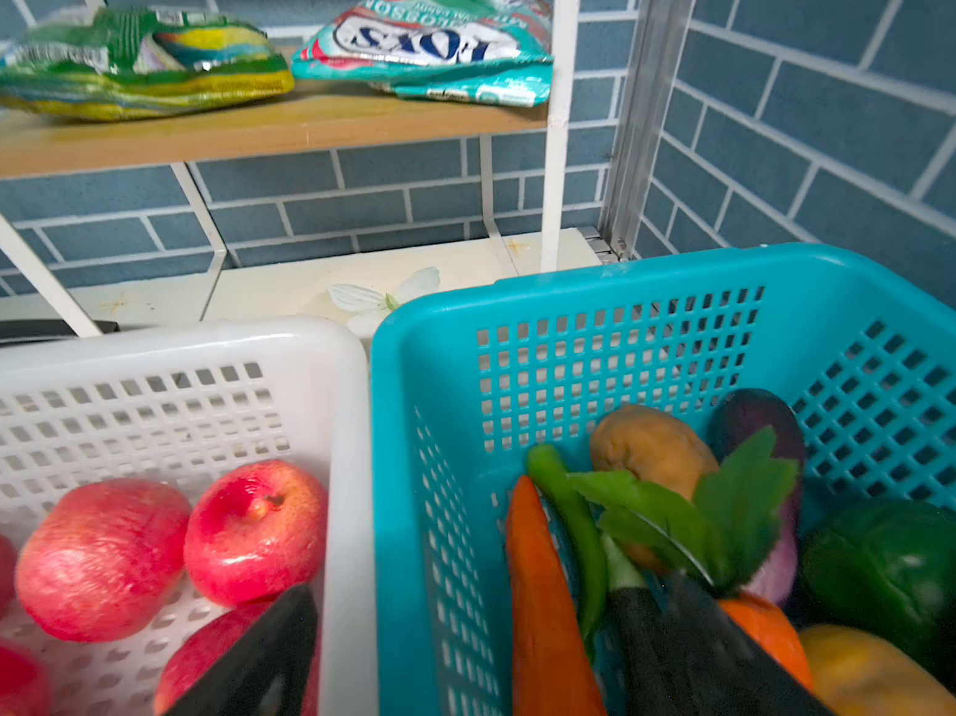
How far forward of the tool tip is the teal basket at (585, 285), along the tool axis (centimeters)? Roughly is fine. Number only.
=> 14
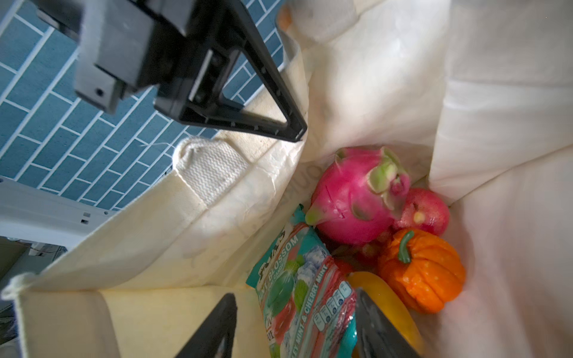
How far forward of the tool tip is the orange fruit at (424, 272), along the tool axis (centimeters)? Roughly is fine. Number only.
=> 6
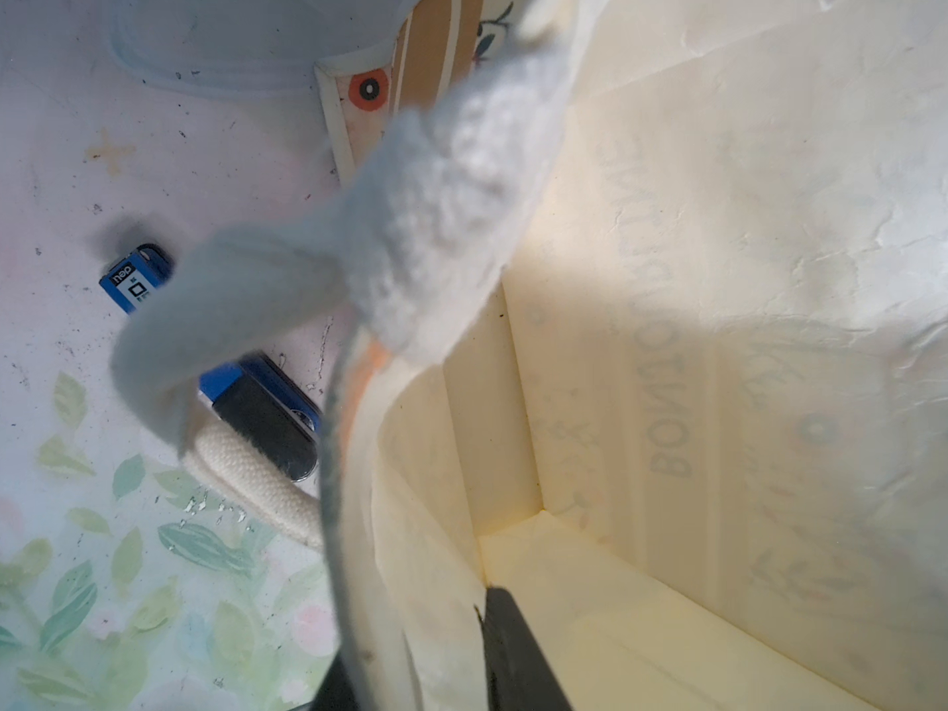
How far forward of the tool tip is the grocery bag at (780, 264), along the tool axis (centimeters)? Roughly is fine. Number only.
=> 12
